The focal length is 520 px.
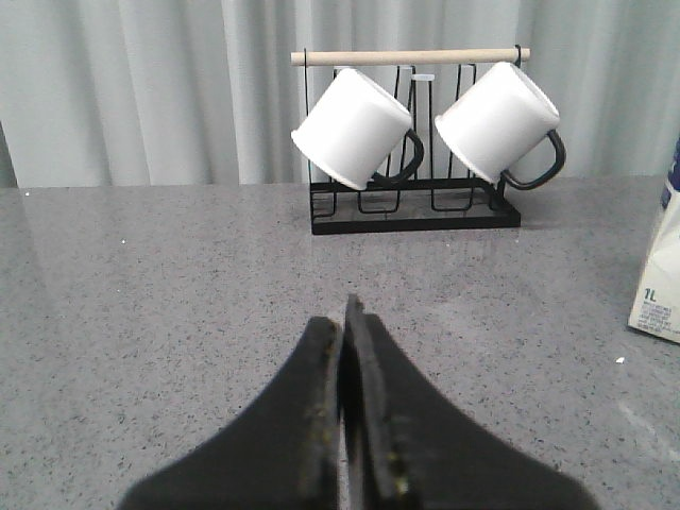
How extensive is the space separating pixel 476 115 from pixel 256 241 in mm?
254

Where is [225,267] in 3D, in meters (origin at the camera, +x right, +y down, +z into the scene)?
(-0.109, 0.032, 0.498)

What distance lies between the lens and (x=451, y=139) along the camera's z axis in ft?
1.689

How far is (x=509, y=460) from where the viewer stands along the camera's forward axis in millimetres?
60

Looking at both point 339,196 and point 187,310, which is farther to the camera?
point 339,196

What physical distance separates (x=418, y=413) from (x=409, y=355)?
0.310 metres

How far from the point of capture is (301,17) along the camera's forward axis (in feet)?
2.108

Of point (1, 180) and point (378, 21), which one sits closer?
point (378, 21)

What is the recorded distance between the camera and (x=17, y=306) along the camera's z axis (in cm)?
43.8

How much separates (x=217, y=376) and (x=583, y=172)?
0.598 metres

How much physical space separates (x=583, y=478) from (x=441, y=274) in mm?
226

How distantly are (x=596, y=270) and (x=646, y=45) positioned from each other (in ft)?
1.185

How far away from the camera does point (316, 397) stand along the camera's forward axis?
0.078 meters

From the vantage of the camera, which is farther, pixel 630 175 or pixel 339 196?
pixel 630 175

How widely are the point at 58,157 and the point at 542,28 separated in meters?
0.639

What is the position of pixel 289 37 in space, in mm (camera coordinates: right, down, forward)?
(-64, -244, 656)

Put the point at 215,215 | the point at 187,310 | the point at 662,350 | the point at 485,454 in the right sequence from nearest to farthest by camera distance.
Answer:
the point at 485,454 < the point at 662,350 < the point at 187,310 < the point at 215,215

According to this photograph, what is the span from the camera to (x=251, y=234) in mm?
566

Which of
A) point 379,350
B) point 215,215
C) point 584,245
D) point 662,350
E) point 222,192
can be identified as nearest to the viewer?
point 379,350

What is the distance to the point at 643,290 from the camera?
383mm

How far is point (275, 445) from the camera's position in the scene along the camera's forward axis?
0.064 m

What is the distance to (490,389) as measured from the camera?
0.342 meters

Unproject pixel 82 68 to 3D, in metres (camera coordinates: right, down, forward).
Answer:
(-0.319, -0.204, 0.654)
